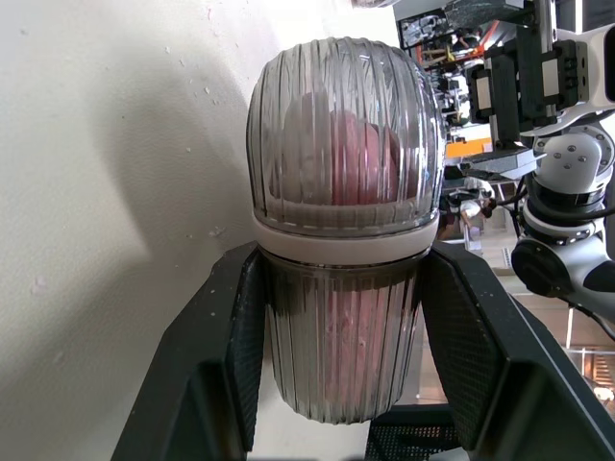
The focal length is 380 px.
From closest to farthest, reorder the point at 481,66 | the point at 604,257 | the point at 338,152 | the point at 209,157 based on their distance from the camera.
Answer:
the point at 338,152, the point at 209,157, the point at 481,66, the point at 604,257

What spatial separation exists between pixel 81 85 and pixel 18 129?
17 mm

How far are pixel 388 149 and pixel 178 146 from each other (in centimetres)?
5.7

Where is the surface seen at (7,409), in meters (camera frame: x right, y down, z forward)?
(-0.049, 0.029, 0.060)

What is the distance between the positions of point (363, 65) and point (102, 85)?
57 millimetres

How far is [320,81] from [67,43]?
2.07 inches

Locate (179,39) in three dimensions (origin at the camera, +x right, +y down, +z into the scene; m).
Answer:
(-0.037, -0.055, 0.105)

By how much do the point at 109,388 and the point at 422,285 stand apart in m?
0.072

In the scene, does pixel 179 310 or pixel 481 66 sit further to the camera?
pixel 481 66

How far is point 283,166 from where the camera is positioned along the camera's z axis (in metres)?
0.075

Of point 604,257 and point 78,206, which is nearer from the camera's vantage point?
point 78,206

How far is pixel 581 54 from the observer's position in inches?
7.35

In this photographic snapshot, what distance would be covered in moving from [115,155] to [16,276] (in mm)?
32

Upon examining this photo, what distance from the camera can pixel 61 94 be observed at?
0.240 ft

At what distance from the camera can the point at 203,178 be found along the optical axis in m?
0.106

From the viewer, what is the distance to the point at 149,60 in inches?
3.71

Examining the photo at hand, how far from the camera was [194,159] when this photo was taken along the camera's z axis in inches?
4.08

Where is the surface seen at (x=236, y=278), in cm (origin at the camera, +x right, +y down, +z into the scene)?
(-1.4, 0.9, 7.5)

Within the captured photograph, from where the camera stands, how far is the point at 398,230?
0.077 meters

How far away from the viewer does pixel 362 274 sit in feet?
0.257

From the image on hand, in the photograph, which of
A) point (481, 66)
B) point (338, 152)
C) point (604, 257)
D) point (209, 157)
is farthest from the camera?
point (604, 257)

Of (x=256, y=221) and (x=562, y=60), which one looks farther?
(x=562, y=60)

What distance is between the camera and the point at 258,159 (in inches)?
3.13
